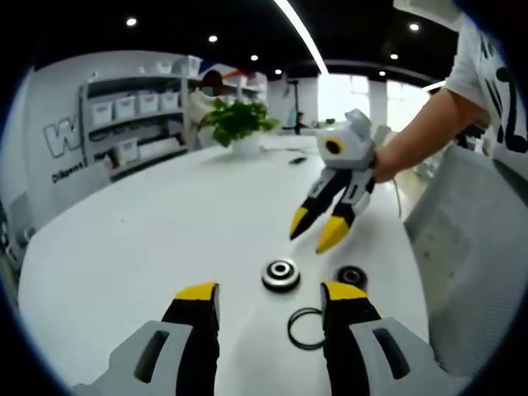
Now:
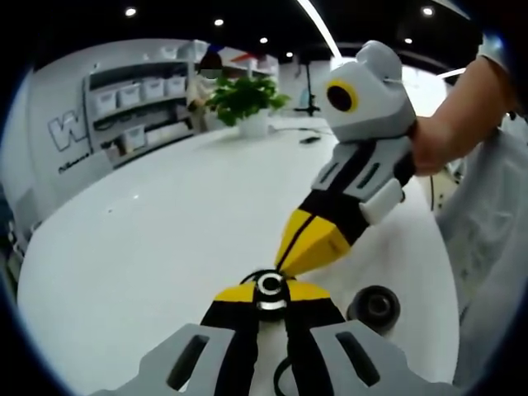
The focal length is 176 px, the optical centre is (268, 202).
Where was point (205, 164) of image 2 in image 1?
[206, 182]
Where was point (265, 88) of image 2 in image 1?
[257, 112]
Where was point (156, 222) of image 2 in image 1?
[173, 230]
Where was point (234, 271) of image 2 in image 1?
[248, 261]
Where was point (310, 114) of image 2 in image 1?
[297, 132]
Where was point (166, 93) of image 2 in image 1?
[159, 108]
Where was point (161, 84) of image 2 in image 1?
[155, 98]
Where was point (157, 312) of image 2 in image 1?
hidden
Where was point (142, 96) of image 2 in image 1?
[137, 109]
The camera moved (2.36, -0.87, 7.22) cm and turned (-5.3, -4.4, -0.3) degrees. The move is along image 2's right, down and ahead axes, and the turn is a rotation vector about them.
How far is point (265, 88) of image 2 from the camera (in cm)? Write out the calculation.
Match in image 1: (257, 112)
Lens distortion: too large to triangulate
Estimated depth ≈ 62.5 cm
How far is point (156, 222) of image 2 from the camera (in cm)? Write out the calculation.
Match in image 1: (173, 230)
Lens distortion: too large to triangulate
Estimated depth ≈ 23.7 cm
